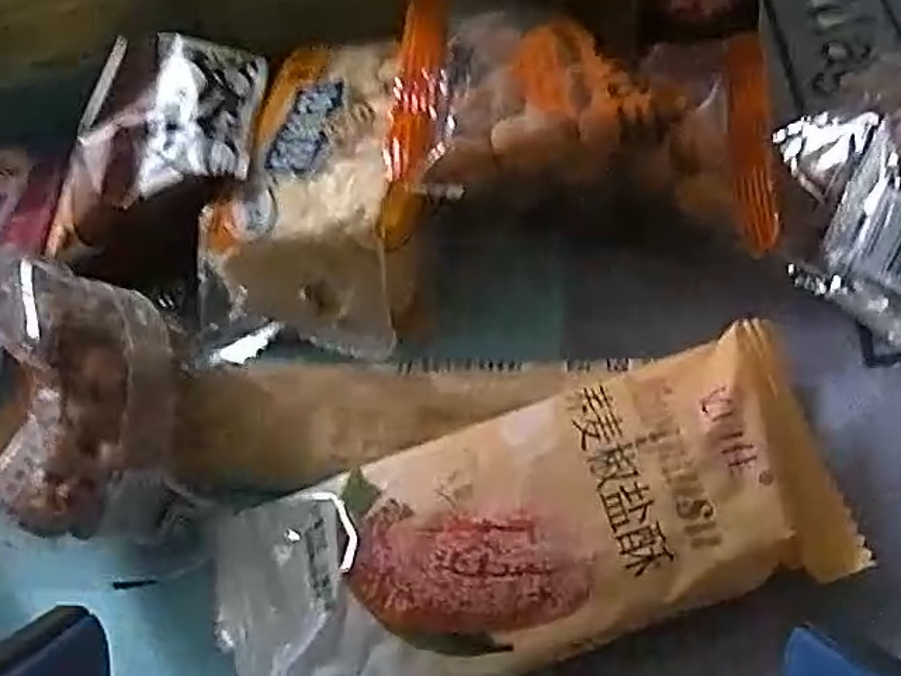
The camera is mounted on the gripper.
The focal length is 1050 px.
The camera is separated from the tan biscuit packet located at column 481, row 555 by 0.17 m.
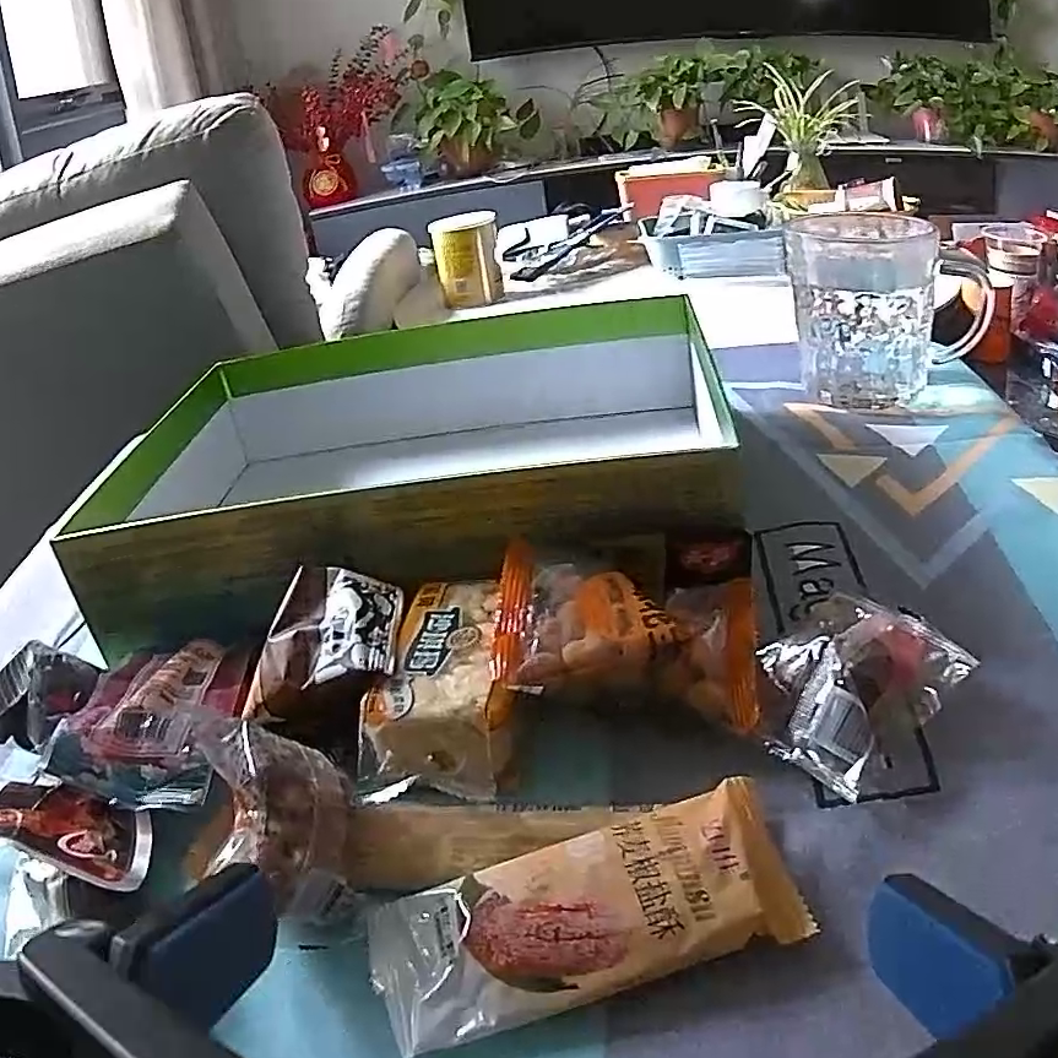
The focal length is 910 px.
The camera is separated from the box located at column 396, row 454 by 0.51 m.
